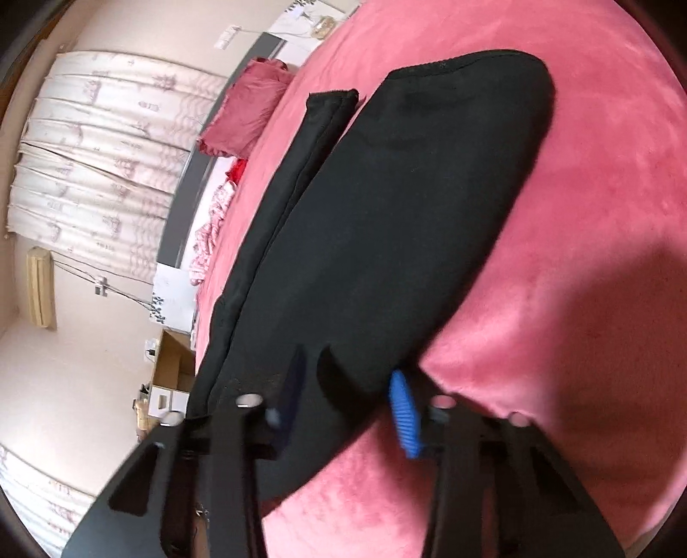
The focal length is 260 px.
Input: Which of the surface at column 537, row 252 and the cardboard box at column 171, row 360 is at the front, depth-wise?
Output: Closer: the surface at column 537, row 252
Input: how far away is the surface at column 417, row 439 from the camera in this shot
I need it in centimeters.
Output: That's 6.4 cm.
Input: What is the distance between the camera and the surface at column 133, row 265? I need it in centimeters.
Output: Maybe 157.1 cm.
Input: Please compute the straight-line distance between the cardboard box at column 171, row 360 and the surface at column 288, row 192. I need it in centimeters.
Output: Estimated: 234.5 cm.
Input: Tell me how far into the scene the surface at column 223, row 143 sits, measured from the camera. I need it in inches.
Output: I'd say 53.3 in.
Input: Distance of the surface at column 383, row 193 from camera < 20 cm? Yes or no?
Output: yes
